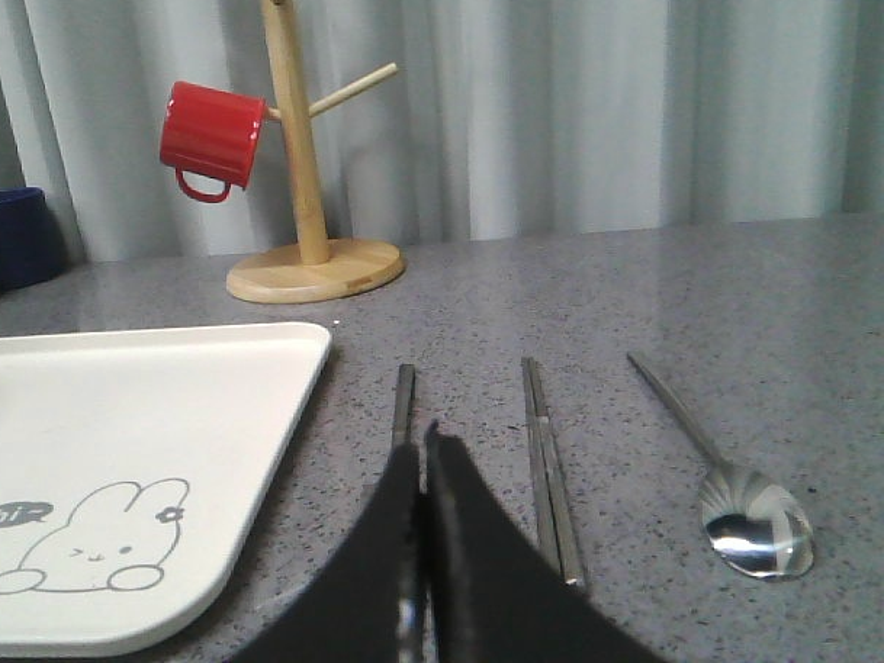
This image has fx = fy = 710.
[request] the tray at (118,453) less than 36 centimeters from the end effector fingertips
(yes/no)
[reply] yes
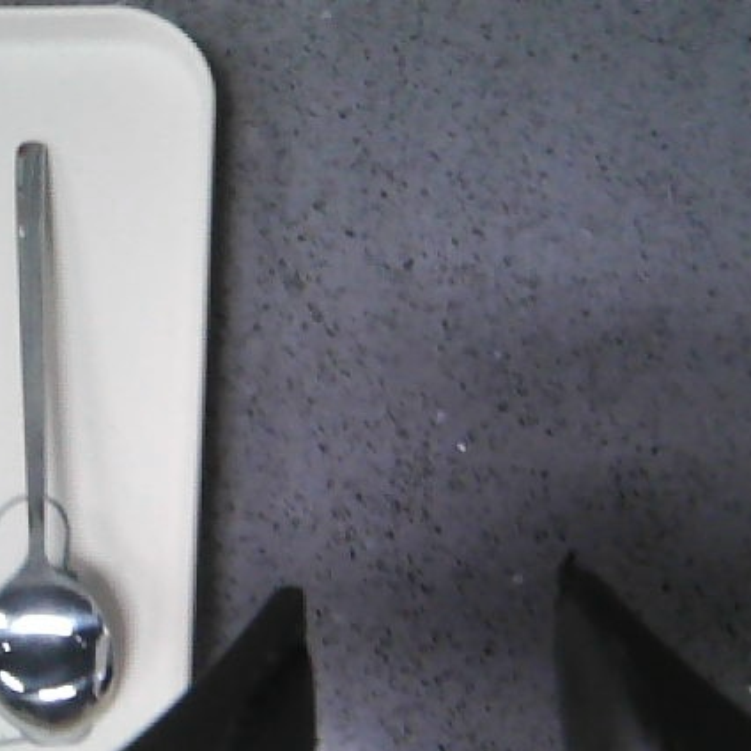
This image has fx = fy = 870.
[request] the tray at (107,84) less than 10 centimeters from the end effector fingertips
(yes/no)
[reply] no
